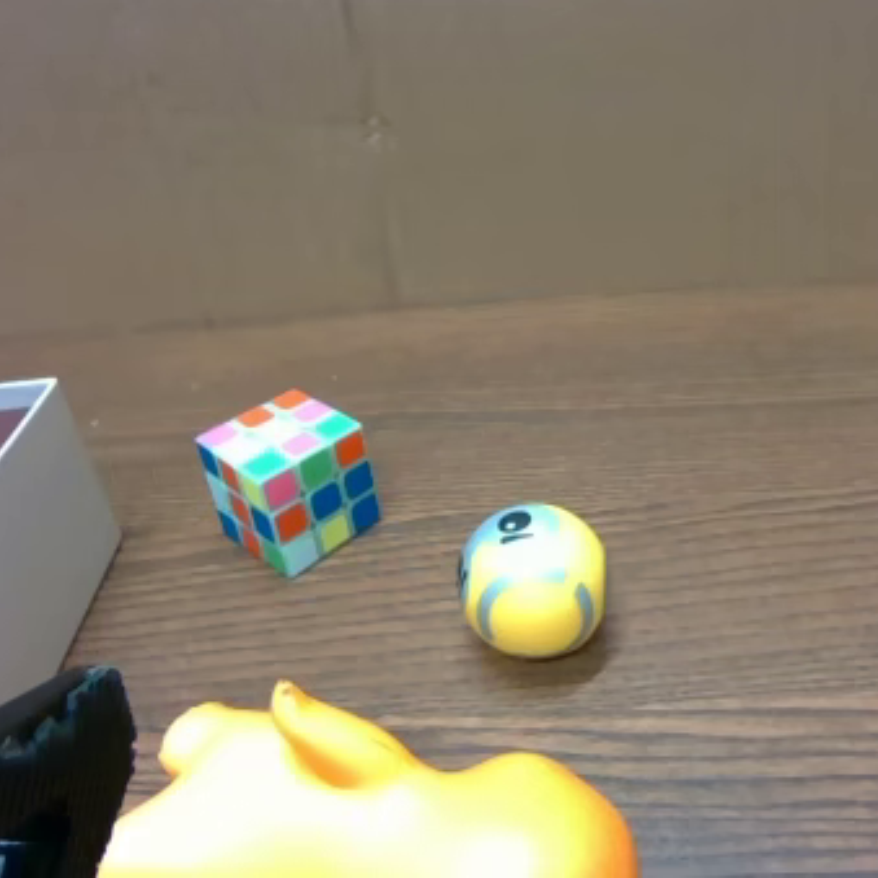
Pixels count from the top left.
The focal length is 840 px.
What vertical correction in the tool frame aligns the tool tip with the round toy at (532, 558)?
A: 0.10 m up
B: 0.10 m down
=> B
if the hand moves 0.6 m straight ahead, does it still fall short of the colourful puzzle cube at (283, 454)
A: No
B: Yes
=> A
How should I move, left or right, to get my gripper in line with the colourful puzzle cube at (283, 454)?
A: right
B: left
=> B
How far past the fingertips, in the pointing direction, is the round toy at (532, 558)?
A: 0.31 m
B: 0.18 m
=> B
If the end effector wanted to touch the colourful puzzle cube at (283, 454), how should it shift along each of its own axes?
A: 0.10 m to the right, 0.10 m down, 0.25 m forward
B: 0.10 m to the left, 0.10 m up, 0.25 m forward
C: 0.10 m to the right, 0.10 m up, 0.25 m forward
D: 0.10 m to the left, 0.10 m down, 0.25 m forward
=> D
